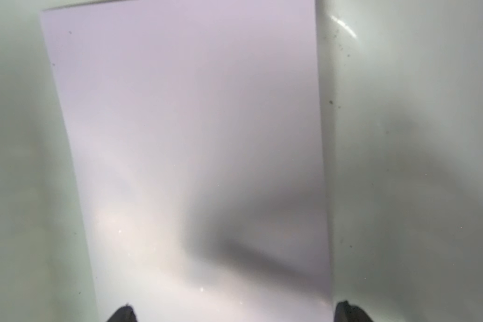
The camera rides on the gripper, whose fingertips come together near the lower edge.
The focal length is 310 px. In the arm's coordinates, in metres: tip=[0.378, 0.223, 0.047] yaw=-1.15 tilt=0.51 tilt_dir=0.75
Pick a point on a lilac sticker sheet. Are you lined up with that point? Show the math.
Lilac sticker sheet: at (193, 122)
Going straight down, the gripper lands at: (248, 282)
Offset right in the image ≈ -0.019 m
Offset up in the image ≈ 0.057 m
Image right, in the arm's axes = (cos(yaw), sin(yaw)) = (cos(-1.15), sin(-1.15)) = (0.408, -0.913)
Image up, in the arm's axes = (-sin(yaw), cos(yaw)) = (0.913, 0.408)
Move = offset right × image right + offset up × image up = -0.019 × (0.408, -0.913) + 0.057 × (0.913, 0.408) = (0.044, 0.041) m
Goal = tip + move = (0.378, 0.223) + (0.044, 0.041) = (0.422, 0.264) m
Distance to move = √(0.044² + 0.041²) = 0.060 m
Lined up (within 0.02 m)? 0.060 ≥ 0.02, so no
